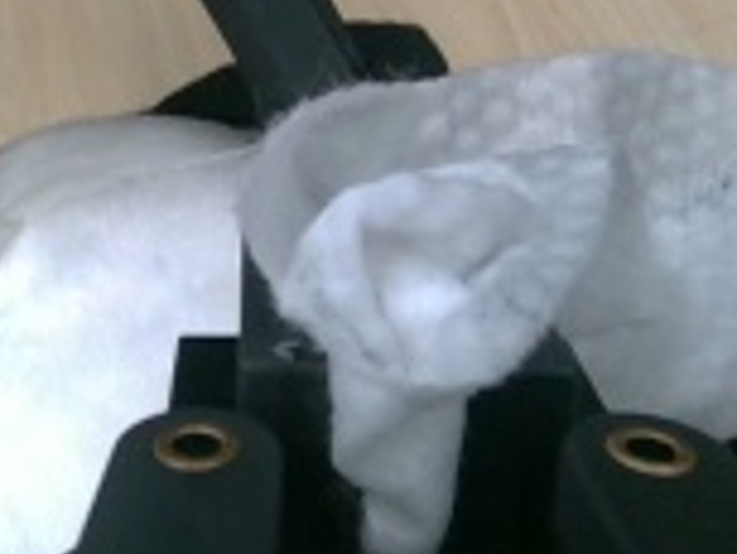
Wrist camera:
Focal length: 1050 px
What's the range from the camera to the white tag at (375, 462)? No white tag visible.
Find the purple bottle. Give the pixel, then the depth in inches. Purple bottle not found.
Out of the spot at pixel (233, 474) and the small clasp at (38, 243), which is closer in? Can't see any small clasp.
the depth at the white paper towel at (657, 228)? 3.6 inches.
